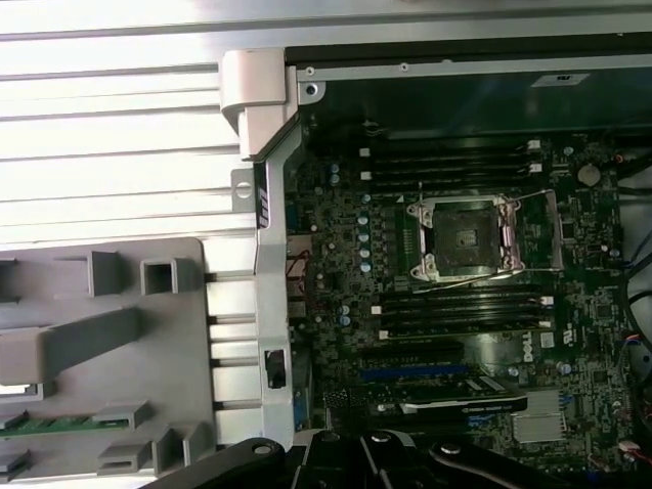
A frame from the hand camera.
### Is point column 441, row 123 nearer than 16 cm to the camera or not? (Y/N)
N

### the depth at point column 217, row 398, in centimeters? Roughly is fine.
37 cm

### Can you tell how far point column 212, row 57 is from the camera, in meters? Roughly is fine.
0.38 m

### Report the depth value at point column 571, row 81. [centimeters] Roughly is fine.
25 cm

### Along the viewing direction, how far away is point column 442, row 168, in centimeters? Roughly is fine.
36 cm

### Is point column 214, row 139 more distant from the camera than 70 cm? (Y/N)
N

